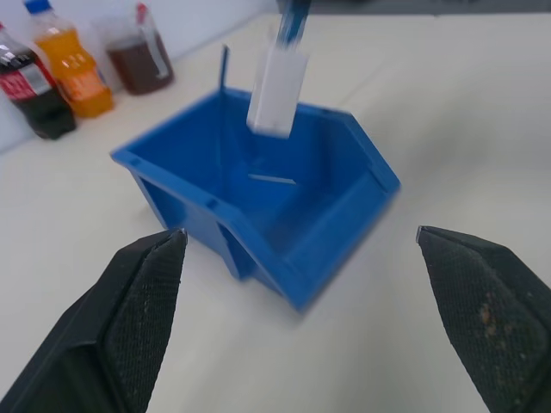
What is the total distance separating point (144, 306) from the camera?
0.235ft

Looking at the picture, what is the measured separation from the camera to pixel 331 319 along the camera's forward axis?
0.21 metres

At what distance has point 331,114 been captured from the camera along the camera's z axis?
0.24 metres

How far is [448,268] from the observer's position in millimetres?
86

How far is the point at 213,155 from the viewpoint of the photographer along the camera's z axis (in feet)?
1.04

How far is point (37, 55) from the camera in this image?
1.659 ft

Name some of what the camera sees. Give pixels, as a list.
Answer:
- white coupler [277,90]

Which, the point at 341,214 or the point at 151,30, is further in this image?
the point at 151,30

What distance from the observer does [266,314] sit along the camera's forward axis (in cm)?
22.6

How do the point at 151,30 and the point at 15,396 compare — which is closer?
the point at 15,396

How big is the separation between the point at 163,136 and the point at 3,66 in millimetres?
377

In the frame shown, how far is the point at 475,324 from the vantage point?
0.07 metres

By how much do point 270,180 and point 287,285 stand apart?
0.14 m

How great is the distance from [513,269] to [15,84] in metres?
0.62

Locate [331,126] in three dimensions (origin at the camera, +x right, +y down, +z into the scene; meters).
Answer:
(0.041, -0.060, 0.245)

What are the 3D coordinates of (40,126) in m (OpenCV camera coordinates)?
(-0.365, -0.127, 0.520)

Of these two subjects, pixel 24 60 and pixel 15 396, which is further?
pixel 24 60
